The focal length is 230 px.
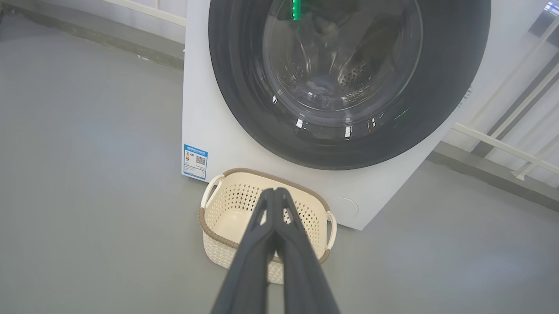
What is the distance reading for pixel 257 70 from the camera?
42.6 centimetres

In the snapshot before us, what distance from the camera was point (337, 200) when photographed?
58.4 centimetres

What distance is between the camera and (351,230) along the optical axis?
25.89 inches

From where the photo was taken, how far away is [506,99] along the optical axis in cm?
109.8

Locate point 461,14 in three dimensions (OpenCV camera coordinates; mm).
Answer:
(264, -207, 309)

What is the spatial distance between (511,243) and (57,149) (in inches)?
62.10

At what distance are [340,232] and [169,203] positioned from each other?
46.0cm

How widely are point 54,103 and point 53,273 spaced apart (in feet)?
1.89

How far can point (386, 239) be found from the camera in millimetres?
673

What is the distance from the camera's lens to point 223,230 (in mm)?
541

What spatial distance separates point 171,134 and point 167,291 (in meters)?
0.48

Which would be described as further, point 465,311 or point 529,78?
point 529,78

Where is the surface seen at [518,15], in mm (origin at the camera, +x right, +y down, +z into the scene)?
(373, -222, 321)

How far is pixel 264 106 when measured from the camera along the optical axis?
17.61 inches

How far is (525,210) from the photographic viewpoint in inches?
43.51

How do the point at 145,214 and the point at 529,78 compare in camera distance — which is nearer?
the point at 145,214

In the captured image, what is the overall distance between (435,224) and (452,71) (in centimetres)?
65.9

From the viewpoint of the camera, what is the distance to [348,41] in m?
0.41

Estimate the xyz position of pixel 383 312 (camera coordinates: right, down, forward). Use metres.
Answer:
(0.231, 0.348, 0.493)

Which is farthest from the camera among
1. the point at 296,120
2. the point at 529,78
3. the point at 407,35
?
the point at 529,78

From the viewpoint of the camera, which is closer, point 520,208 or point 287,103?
point 287,103

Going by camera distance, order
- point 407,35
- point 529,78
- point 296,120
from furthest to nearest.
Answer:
point 529,78 → point 296,120 → point 407,35

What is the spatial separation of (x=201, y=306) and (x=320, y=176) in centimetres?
35.8
